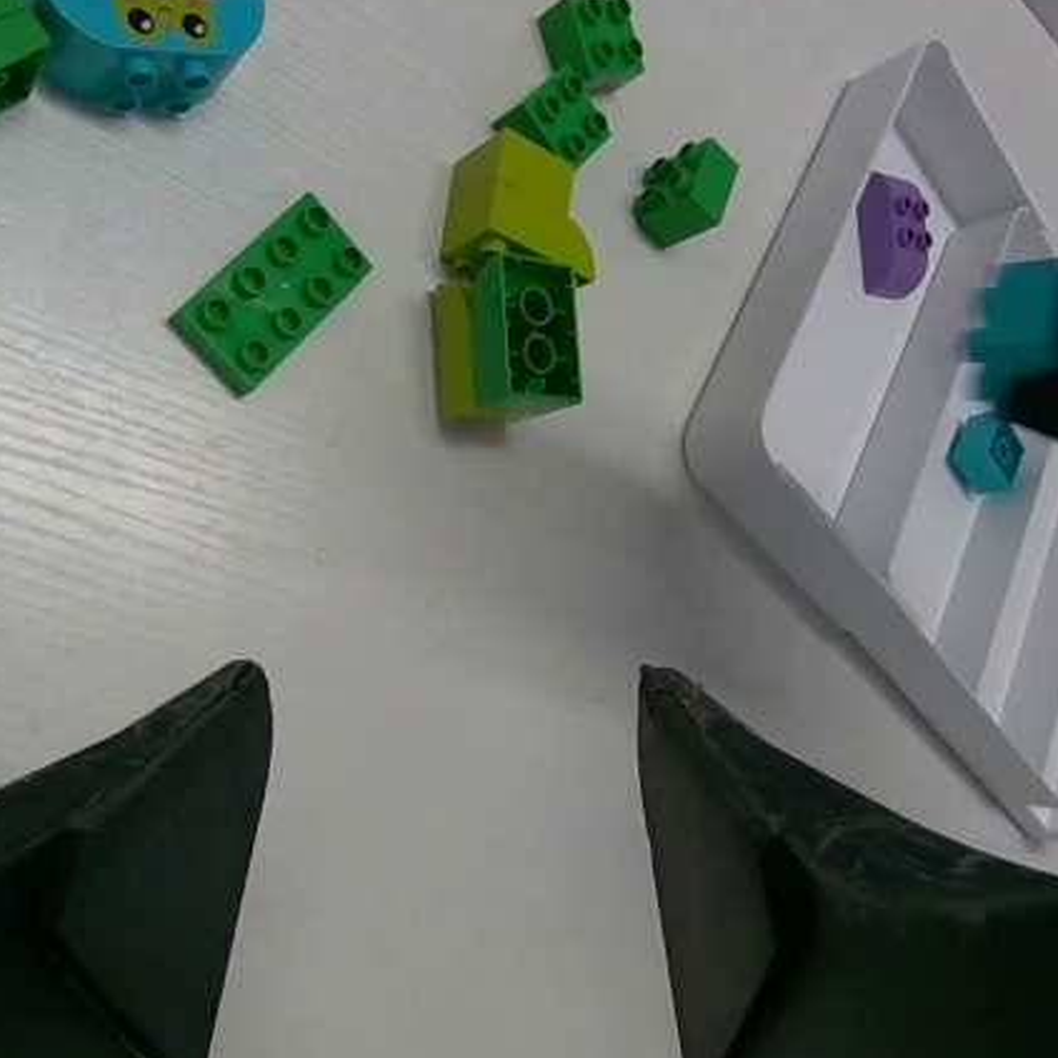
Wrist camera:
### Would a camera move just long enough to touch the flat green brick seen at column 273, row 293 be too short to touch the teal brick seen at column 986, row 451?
yes

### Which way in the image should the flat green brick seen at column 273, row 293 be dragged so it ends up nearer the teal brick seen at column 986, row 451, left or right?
right

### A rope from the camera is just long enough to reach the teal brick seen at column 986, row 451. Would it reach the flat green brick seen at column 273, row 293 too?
yes

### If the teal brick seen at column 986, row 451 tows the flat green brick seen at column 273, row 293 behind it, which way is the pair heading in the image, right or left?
right

